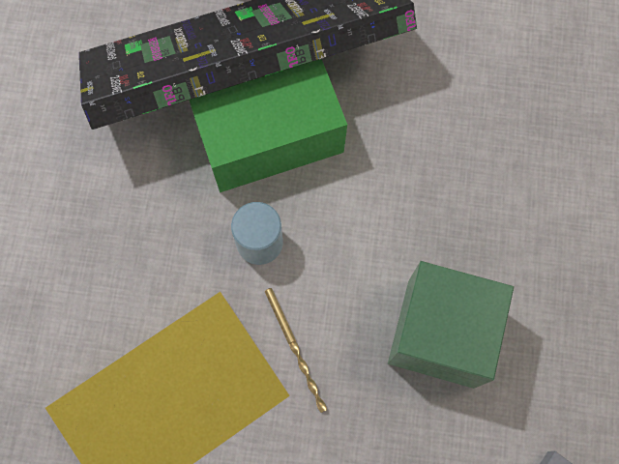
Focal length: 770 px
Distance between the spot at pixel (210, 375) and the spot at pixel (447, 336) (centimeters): 11.8 cm
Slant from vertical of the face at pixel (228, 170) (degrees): 0 deg
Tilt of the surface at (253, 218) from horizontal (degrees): 0 deg
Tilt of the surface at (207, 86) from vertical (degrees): 39 deg
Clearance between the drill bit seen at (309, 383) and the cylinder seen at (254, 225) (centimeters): 1.3 cm
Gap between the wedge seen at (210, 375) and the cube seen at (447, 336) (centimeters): 5.1 cm
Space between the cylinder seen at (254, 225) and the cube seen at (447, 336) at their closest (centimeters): 6.8 cm
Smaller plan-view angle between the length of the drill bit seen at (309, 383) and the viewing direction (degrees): 26 deg
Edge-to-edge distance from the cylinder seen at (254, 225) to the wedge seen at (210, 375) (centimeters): 2.2 cm
